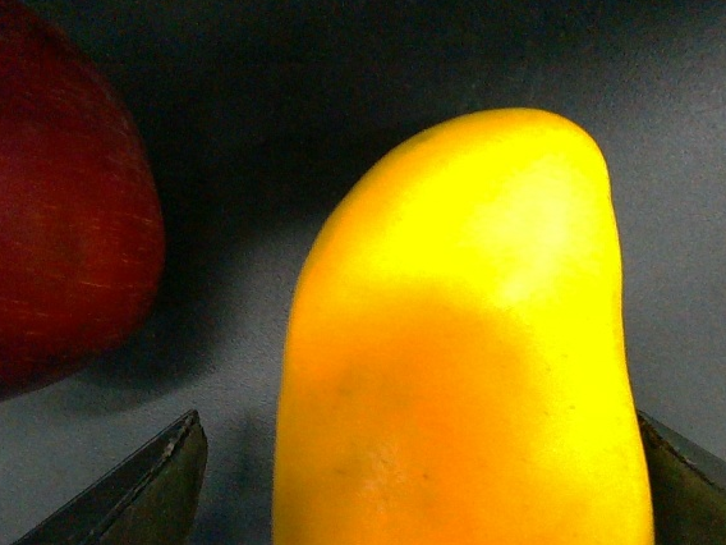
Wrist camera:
Question: Give a pixel on the yellow mango, and its distance along the optical axis in cm. Don't guess: give "none" if it isn't shown.
Answer: (x=464, y=380), 7.0 centimetres

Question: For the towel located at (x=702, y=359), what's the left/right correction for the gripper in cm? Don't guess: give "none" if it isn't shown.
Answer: none

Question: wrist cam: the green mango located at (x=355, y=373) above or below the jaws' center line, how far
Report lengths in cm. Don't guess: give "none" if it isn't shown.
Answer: none

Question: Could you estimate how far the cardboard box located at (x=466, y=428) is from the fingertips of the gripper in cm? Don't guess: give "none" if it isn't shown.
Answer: none

